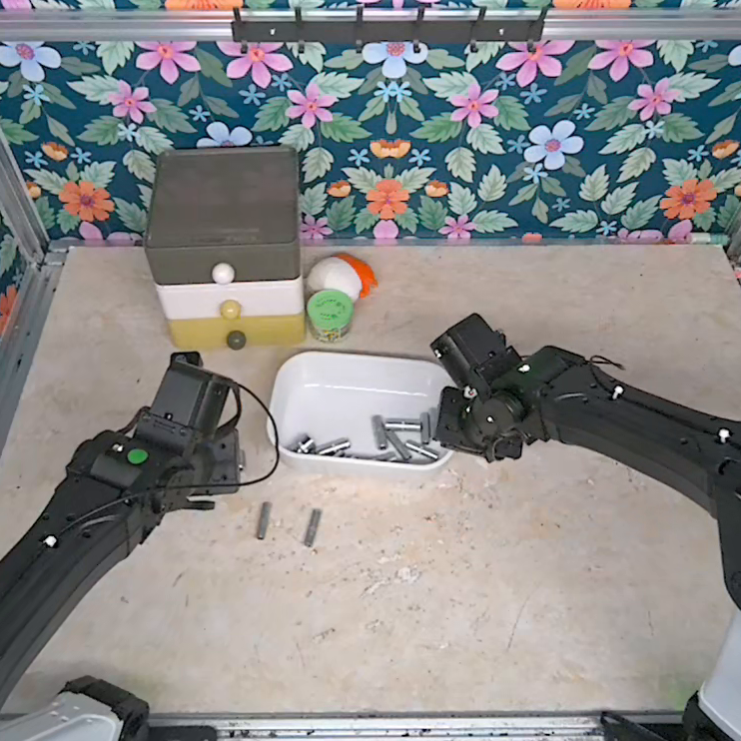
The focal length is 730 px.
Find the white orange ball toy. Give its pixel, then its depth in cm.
(344, 273), 112.7 cm
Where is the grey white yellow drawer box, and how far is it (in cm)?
(224, 241), 94.2 cm
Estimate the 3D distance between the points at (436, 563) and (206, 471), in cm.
34.3
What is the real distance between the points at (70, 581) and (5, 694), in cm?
13.3
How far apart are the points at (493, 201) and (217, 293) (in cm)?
48.9
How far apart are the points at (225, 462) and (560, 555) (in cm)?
43.8
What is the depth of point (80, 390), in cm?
105.4
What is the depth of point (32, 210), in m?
1.209
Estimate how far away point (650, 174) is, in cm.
116.4
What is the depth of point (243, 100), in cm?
106.1
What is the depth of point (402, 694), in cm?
80.1
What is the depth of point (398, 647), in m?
0.830
